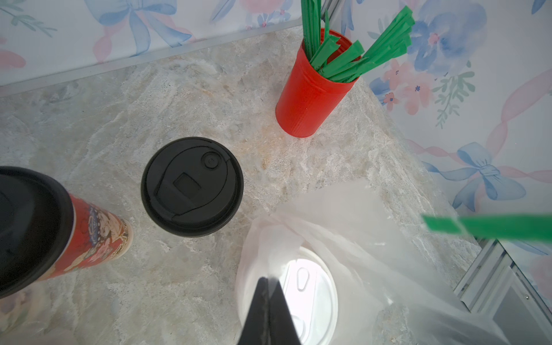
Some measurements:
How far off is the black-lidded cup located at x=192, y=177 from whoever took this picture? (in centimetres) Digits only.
16.8

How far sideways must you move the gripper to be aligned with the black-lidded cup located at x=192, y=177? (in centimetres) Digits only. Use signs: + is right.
-6.9

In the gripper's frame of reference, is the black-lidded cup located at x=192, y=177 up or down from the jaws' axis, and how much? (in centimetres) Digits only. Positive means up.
1.1

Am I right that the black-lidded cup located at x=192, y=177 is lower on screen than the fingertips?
no

